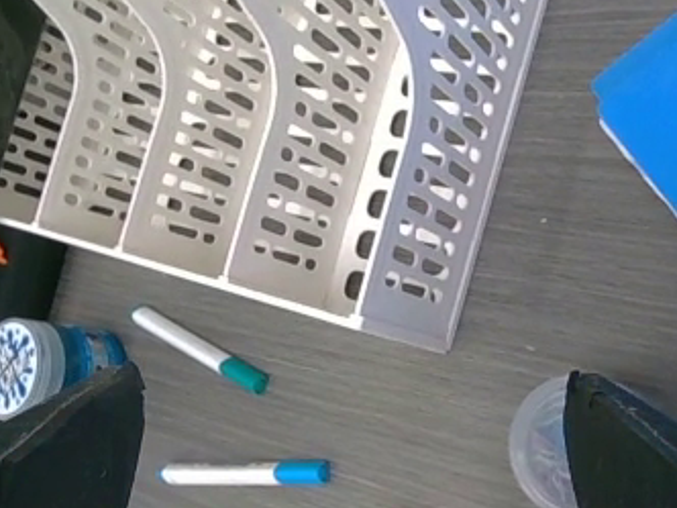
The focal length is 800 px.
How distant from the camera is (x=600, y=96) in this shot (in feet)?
1.281

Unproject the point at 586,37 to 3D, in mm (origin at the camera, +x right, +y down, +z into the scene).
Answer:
(125, -109, 404)

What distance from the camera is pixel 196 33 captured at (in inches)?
17.59

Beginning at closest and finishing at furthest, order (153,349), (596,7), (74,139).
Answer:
(596,7) < (74,139) < (153,349)

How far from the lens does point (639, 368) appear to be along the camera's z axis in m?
0.355

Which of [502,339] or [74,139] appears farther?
[74,139]

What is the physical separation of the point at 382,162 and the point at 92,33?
191 millimetres

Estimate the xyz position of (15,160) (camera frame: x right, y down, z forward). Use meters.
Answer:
(-0.196, -0.056, 0.491)

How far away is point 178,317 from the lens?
524 millimetres

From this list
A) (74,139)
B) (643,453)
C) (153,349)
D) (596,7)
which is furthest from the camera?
(153,349)

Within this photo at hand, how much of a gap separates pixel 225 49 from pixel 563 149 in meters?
0.201

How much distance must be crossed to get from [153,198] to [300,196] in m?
0.086

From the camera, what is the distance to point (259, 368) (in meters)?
0.477

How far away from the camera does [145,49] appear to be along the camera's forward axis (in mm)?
519

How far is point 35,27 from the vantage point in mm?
481

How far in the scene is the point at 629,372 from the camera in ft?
1.172

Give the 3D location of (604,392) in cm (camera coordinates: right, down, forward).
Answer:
(4.3, 2.2, 12.7)

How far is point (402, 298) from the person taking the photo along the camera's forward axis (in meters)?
0.368

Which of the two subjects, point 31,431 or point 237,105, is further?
point 237,105

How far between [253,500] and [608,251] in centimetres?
24.4

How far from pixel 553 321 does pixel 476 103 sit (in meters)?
0.113

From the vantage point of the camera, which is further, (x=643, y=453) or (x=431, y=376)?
(x=431, y=376)

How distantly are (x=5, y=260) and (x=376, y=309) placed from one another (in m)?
0.391
